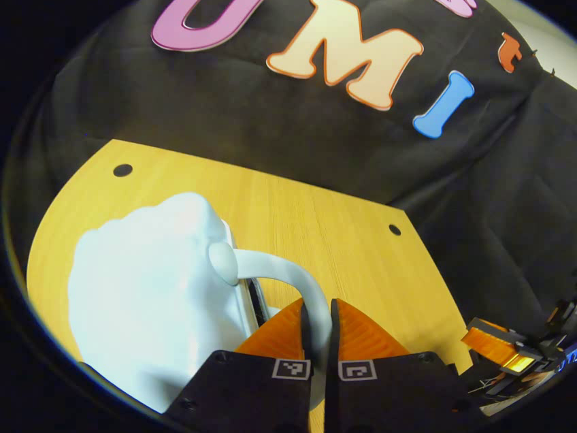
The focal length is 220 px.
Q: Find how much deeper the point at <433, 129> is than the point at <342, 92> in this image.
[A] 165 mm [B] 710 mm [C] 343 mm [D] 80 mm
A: [D] 80 mm
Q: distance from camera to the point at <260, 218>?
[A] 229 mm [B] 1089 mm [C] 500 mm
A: [C] 500 mm
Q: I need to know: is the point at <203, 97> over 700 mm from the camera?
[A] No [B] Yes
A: [A] No
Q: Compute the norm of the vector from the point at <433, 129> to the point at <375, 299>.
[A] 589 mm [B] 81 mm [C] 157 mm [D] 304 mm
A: [A] 589 mm
